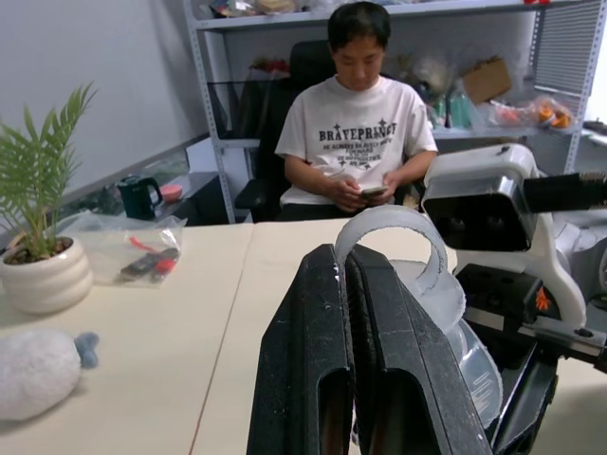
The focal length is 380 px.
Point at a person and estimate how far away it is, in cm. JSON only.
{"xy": [356, 124], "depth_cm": 121.0}
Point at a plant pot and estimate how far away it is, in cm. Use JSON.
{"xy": [43, 275], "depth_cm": 46.7}
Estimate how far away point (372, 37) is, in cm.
104.0
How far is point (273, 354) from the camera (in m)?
0.066
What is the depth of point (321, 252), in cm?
8.8
